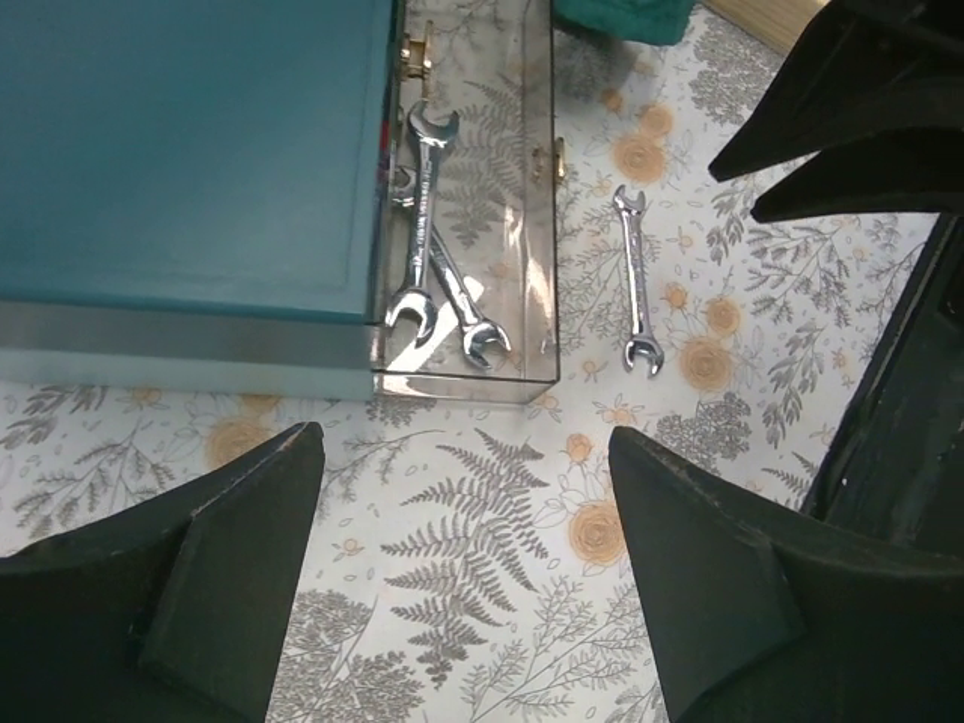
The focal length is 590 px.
How far should the end effector advance along its axis to be level with the silver open-ended wrench seen at <479, 332>, in mm?
199 millimeters
How far should the end effector advance along its axis to be level with the teal cloth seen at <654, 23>, in mm?
381 millimeters
How far across, left or right, is the teal cloth from the jaws, in mm?
right: 132 millimeters
